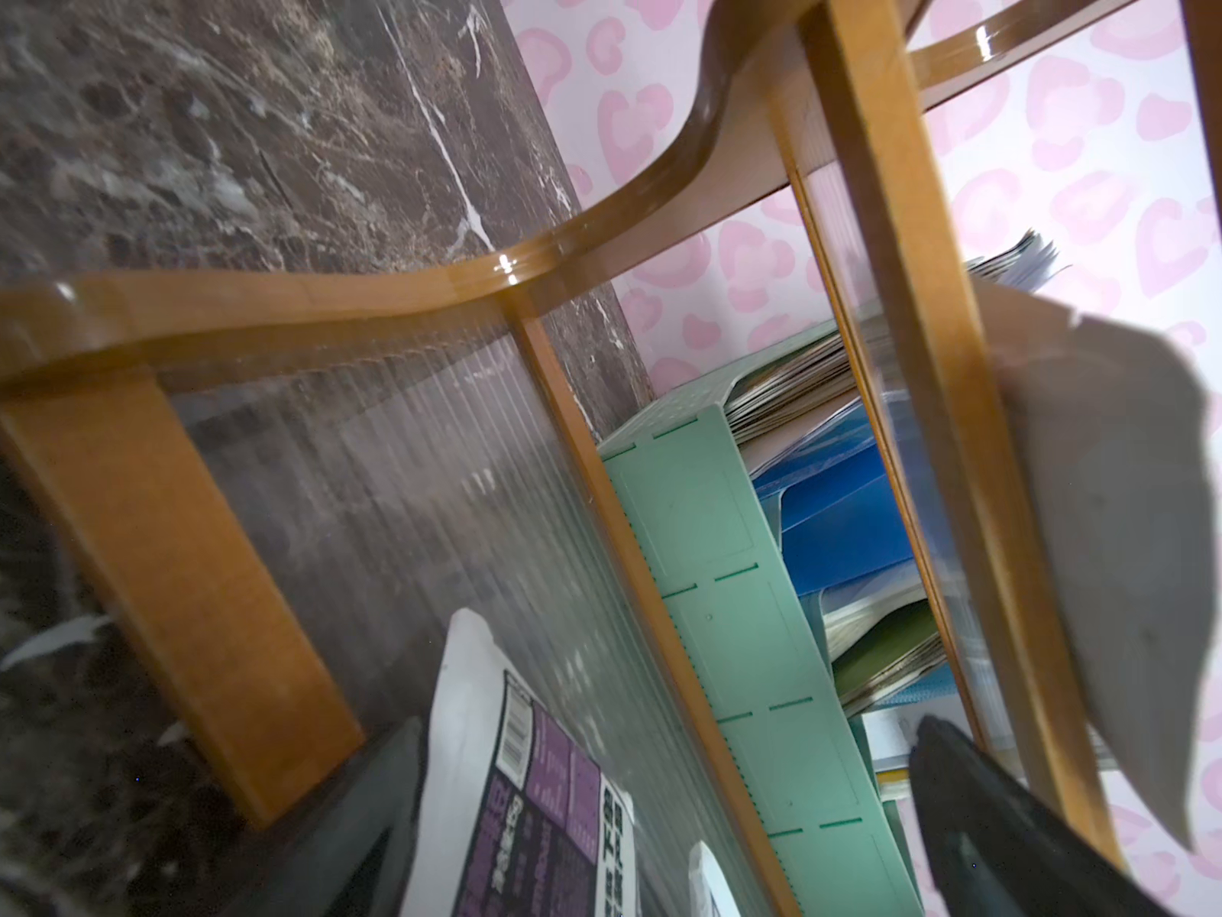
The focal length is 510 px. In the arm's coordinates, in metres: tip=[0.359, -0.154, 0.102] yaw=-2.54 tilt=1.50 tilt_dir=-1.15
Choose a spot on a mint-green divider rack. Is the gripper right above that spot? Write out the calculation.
Mint-green divider rack: pixel (673, 460)
Going straight down, the gripper lands at: (669, 748)
Error right in the image ≈ 0.053 m
Error up in the image ≈ 0.153 m
Image right, in the arm's axes = (cos(yaw), sin(yaw)) = (cos(-2.54), sin(-2.54)) = (-0.824, -0.566)
Image up, in the arm's axes = (-sin(yaw), cos(yaw)) = (0.566, -0.824)
Move = error right · image right + error up · image up = 0.053 · (-0.824, -0.566) + 0.153 · (0.566, -0.824) = (0.043, -0.156) m
Target = tip + move = (0.359, -0.154) + (0.043, -0.156) = (0.402, -0.310) m
Length of the move = √(0.043² + (-0.156)²) = 0.162 m
Lined up (within 0.02 m)? 0.162 ≥ 0.02, so no
